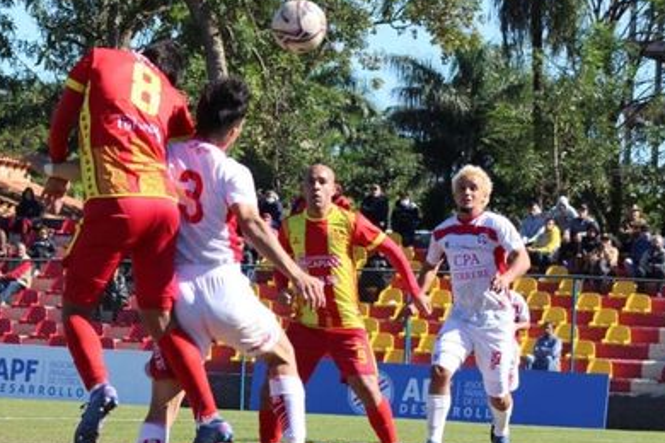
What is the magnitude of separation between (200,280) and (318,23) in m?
6.11

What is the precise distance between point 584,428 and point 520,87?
1223 inches

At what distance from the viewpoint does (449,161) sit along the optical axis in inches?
2844

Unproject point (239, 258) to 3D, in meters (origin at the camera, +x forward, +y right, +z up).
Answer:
(8.52, -0.42, -0.17)

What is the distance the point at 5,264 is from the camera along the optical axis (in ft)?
99.6

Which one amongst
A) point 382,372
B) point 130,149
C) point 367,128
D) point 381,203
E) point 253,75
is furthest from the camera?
point 367,128

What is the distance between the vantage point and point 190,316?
26.7ft

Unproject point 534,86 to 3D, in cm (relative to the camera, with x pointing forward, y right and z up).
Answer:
(5018, 536, 360)

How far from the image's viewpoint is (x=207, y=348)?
8.17 m

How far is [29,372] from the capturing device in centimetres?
2859

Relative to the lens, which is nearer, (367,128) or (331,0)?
(331,0)

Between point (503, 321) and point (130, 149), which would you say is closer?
point (130, 149)

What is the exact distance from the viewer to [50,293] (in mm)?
30651

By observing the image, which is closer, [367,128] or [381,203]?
[381,203]

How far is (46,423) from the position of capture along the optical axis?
19208 millimetres

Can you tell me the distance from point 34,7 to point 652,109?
17921 millimetres

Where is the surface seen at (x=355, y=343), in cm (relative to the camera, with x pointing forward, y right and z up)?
(1139, 14, -74)

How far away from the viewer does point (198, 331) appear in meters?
8.17

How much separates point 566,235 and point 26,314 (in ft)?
29.3

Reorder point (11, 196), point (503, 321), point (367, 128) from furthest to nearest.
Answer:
point (367, 128)
point (11, 196)
point (503, 321)

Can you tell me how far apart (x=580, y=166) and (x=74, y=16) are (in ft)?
47.2

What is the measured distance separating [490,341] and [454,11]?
2796 cm

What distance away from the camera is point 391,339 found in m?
28.0
